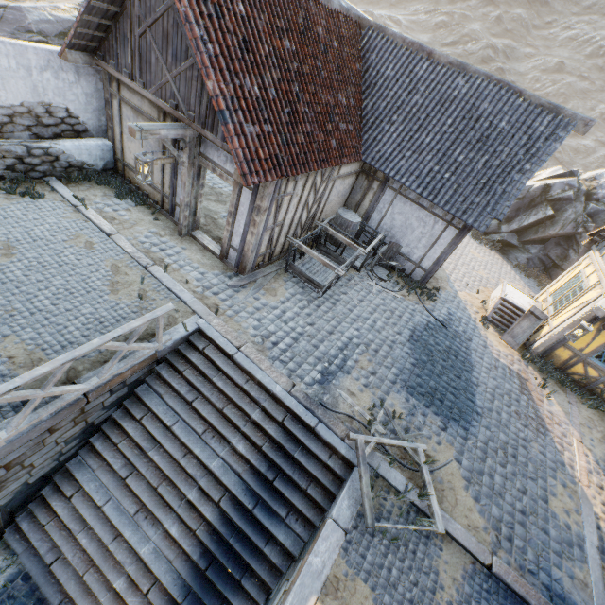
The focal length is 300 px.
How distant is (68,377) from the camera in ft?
17.0

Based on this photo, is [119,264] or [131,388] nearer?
[131,388]

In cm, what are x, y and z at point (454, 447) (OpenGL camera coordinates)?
(342, -328, -683)

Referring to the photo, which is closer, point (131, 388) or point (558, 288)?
point (131, 388)

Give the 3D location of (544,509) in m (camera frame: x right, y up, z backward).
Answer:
(5.23, -4.45, -6.52)

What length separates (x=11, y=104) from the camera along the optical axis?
739 centimetres

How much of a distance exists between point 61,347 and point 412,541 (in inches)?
279

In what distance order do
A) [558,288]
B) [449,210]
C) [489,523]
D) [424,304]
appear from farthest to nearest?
[558,288], [424,304], [449,210], [489,523]

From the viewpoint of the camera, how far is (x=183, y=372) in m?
6.48

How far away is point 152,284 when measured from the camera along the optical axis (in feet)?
23.5

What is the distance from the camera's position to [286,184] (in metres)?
7.16

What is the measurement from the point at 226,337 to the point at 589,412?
11282mm

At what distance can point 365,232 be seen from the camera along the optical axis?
11227 mm

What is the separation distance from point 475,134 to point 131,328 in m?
10.4

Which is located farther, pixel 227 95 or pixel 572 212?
pixel 572 212

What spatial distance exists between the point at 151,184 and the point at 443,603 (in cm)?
1127

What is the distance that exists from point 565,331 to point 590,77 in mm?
76664

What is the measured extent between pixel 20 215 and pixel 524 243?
69.1ft

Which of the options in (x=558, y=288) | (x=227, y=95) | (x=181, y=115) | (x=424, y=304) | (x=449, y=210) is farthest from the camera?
(x=558, y=288)

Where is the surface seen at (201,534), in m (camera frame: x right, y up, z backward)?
(-1.87, -4.31, -5.61)

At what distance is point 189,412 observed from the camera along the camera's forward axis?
20.8ft

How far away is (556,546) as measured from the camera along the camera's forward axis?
6.01 meters

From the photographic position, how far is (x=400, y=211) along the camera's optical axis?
34.5 feet
